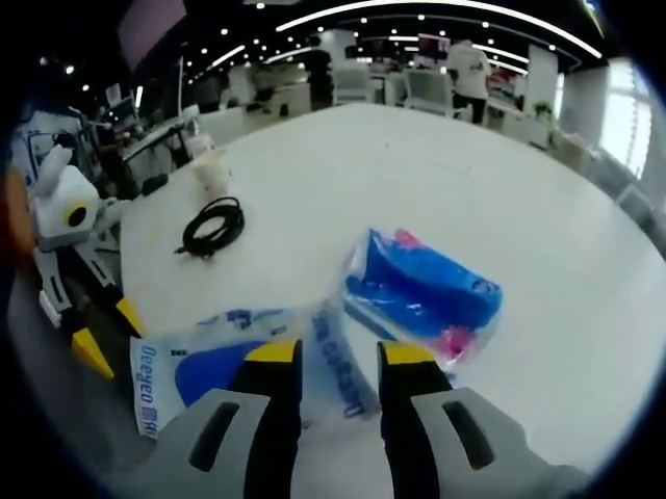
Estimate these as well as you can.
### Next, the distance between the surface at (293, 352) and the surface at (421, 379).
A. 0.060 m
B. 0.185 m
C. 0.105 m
A

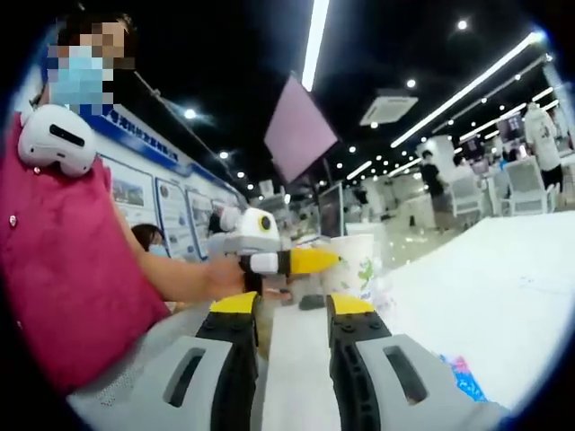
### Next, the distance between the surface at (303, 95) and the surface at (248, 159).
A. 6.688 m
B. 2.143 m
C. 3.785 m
C

